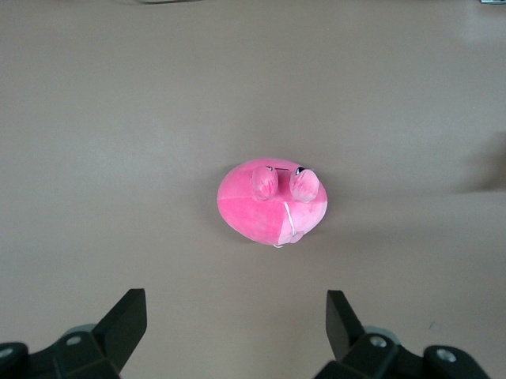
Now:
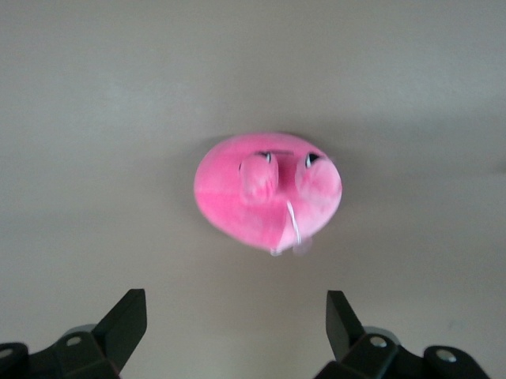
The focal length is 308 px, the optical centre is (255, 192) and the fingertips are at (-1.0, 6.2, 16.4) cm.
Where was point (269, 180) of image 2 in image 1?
[271, 181]
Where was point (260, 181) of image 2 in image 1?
[264, 181]
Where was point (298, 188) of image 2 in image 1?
[291, 191]
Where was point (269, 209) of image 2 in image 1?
[271, 207]
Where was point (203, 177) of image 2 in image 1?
[224, 189]
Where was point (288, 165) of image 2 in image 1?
[285, 177]
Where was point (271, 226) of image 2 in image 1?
[273, 221]
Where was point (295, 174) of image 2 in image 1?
[289, 182]
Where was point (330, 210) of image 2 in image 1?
[317, 211]
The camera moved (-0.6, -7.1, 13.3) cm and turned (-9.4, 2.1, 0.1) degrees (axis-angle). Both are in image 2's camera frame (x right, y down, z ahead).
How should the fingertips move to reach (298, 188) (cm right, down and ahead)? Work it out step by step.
Same point in image 1: (291, 191)
Lens distortion: small
Without the rotation = (291, 191) rotated by (9.4, -2.1, -0.1) degrees = (280, 140)
Disparity in y = 140 - 188 = -48 px
Pixels from centre = 140 - 192 = -52 px
Depth = (focal length * move down - pixels from centre * move ahead) / disparity = (308 * (-7.1) - (-52) * 13.3) / (-48) = (-2186.8 - (-691.6)) / (-48) = -1495.2 / (-48) = 31.2 cm
Right of the camera = (x - centre x) * depth / focal length = (298 - 255) * 31.2 / 308 = 4.4 cm
Down from the camera = (y - centre y) * depth / focal length = (188 - 192) * 31.2 / 308 = -0.4 cm
From the fingertips = (right, down, depth) - fingertips = (4.4, -0.4, 31.2) - (-1.0, 6.2, 16.4) = (5.4, -6.6, 14.8) cm
Between the fingers? no
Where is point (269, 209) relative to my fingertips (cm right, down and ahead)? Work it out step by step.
Same point in image 1: (271, 207)
Lens distortion: small
Without the rotation = (271, 207) rotated by (9.4, -2.1, -0.1) degrees = (260, 156)
Disparity in y = 156 - 209 = -53 px
Pixels from centre = 156 - 192 = -36 px
Depth = (focal length * move down - pixels from centre * move ahead) / disparity = (308 * (-7.1) - (-36) * 13.3) / (-53) = (-2186.8 - (-478.8)) / (-53) = -1708 / (-53) = 32.2 cm
Right of the camera = (x - centre x) * depth / focal length = (269 - 255) * 32.2 / 308 = 1.5 cm
Down from the camera = (y - centre y) * depth / focal length = (209 - 192) * 32.2 / 308 = 1.8 cm
From the fingertips = (right, down, depth) - fingertips = (1.5, 1.8, 32.2) - (-1.0, 6.2, 16.4) = (2.5, -4.4, 15.8) cm
Between the fingers? no
